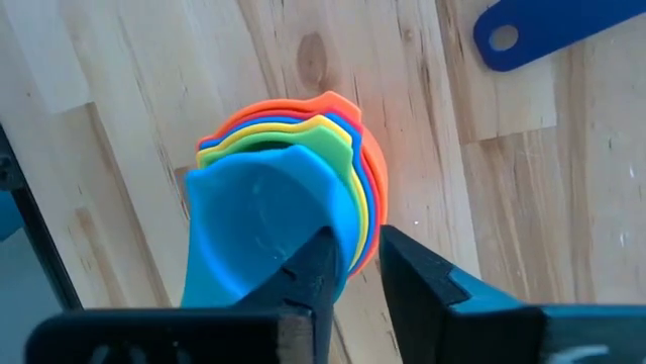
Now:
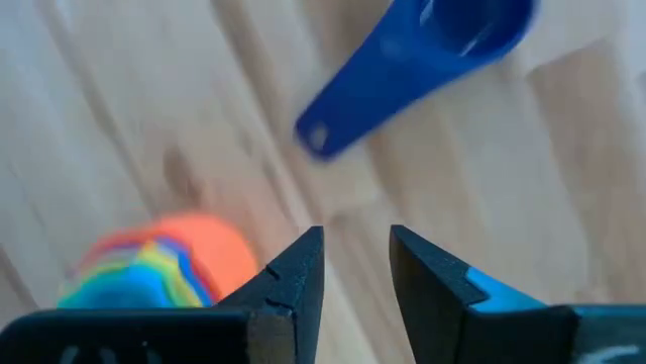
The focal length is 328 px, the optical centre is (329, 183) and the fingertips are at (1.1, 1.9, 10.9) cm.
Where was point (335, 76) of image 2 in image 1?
out of view
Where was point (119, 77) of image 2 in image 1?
out of view
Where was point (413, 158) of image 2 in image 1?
[618, 79]
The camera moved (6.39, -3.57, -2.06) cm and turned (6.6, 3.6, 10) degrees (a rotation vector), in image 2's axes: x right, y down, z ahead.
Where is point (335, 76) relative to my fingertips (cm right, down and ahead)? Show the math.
In image 1: out of view, so can't triangulate
Estimated depth ≈ 15.9 cm
Right of the camera = (x − centre x) × depth / focal length = (335 − 329) × 15.9 / 328 = 0.3 cm
Down from the camera = (y − centre y) × depth / focal length = (76 − 183) × 15.9 / 328 = -5.2 cm
Offset = (right, down, depth) − fingertips = (0.3, -5.2, 15.9) − (1.1, 1.9, 10.9) = (-0.8, -7.1, 5.0) cm
Between the fingers? no
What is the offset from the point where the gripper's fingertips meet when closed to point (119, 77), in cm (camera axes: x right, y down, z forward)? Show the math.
In image 1: out of view, so can't triangulate
Estimated depth ≈ 19.4 cm
Right of the camera ≈ -12.6 cm
Down from the camera ≈ -6.4 cm
Offset = (right, down, depth) − fingertips = (-12.6, -6.4, 19.4) − (1.1, 1.9, 10.9) = (-13.7, -8.3, 8.5) cm
Between the fingers? no
